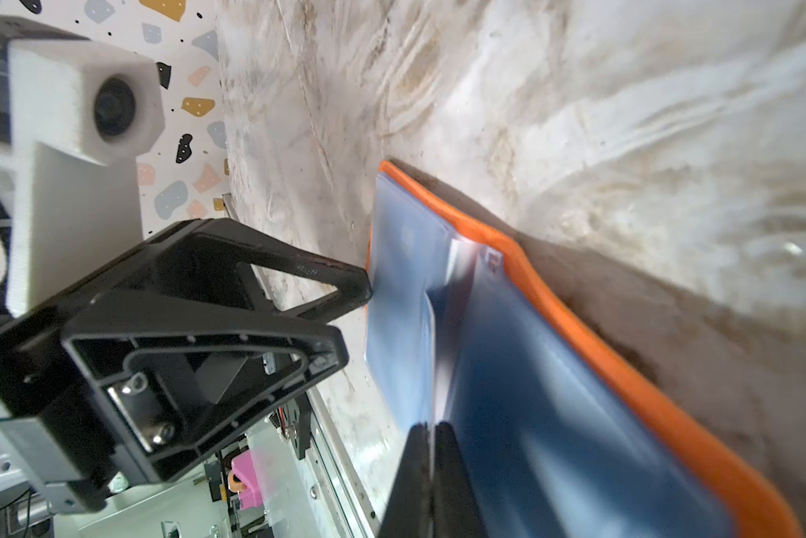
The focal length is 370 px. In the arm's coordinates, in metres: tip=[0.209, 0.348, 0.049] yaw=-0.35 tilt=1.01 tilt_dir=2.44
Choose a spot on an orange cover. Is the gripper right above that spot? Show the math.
Orange cover: at (778, 525)
Spot straight below the gripper: (481, 416)
Offset right in the image: about 0.059 m
Offset up in the image: about 0.012 m (as if seen from straight overhead; perspective puts the point's pixel below the landing spot)
Image right, in the arm's axes = (cos(yaw), sin(yaw)) = (cos(-0.35), sin(-0.35)) = (0.939, -0.343)
Image up, in the arm's axes = (-sin(yaw), cos(yaw)) = (0.343, 0.939)
Move = offset right * image right + offset up * image up = 0.059 * (0.939, -0.343) + 0.012 * (0.343, 0.939) = (0.060, -0.009) m
Goal = tip + move = (0.209, 0.348) + (0.060, -0.009) = (0.269, 0.339) m
Distance to move = sqrt(0.060^2 + (-0.009)^2) = 0.061 m
Lined up (within 0.02 m)? 0.061 >= 0.02, so no
